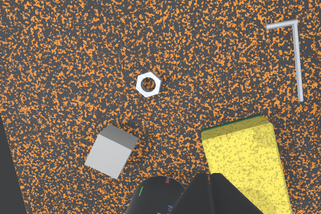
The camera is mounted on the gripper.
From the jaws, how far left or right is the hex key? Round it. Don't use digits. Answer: Right eight centimetres.
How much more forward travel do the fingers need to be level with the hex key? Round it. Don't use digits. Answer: Nine centimetres.
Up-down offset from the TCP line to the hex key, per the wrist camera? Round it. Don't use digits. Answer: Up seven centimetres.
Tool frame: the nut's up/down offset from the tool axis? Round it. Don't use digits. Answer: Up four centimetres.
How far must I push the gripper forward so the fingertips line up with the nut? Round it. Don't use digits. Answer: Nine centimetres.
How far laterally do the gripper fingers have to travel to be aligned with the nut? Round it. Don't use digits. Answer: Left five centimetres.
